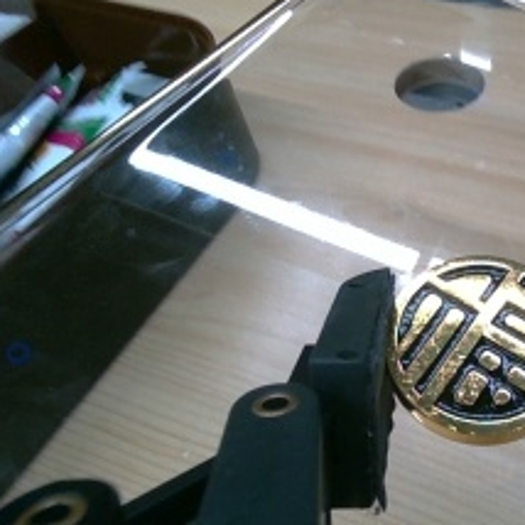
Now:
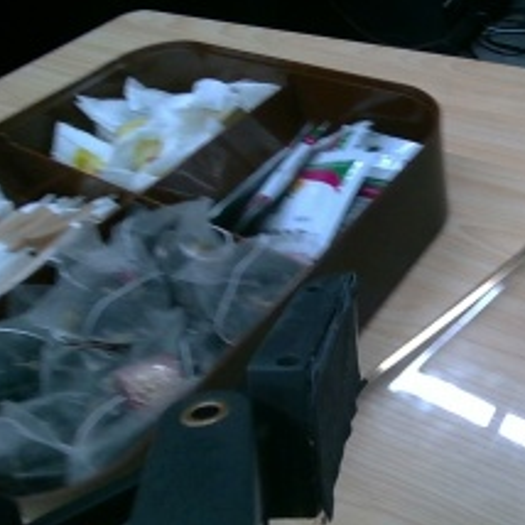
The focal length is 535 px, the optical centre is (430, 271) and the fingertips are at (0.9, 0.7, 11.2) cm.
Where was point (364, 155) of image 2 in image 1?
[119, 110]
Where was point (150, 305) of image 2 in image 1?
out of view
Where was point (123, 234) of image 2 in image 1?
out of view
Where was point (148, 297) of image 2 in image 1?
out of view
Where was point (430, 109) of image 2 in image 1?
[206, 43]
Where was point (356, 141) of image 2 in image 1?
[119, 90]
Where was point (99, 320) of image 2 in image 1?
out of view
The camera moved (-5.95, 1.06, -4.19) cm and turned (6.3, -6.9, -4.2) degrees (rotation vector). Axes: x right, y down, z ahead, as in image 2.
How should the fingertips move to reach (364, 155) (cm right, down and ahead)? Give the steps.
In image 1: (119, 110)
Lens distortion: small
With the camera's turn undone = (119, 110) rotated by (-6.3, 6.9, 4.2) degrees = (216, 162)
Disparity in x = 216 - 364 = -148 px
Pixels from centre = 216 - 430 = -214 px
Depth = (focal length · move right - pixels from centre · move ahead) / disparity = (535 · (-5.95) - (-214) · (-4.19)) / (-148) = (-3183.25 - 896.66) / (-148) = -4079.91 / (-148) = 27.6 cm
Right of the camera = (x - centre x) · depth / focal length = (364 - 430) · 27.6 / 535 = -3.4 cm
Down from the camera = (y - centre y) · depth / focal length = (155 - 271) · 27.6 / 535 = -6.0 cm
Offset = (right, down, depth) - fingertips = (-3.4, -6.0, 27.6) - (0.9, 0.7, 11.2) = (-4.3, -6.7, 16.4) cm
Is that point where the fingertips would close? no
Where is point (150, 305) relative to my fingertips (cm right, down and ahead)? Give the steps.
In image 1: out of view, so can't triangulate
Depth ≈ 21.7 cm
Right of the camera = (x - centre x) · depth / focal length = (150 - 430) · 21.7 / 535 = -11.4 cm
Down from the camera = (y - centre y) · depth / focal length = (305 - 271) · 21.7 / 535 = 1.4 cm
Offset = (right, down, depth) - fingertips = (-11.4, 1.4, 21.7) - (0.9, 0.7, 11.2) = (-12.3, 0.7, 10.5) cm
Is that point where the fingertips would close? no
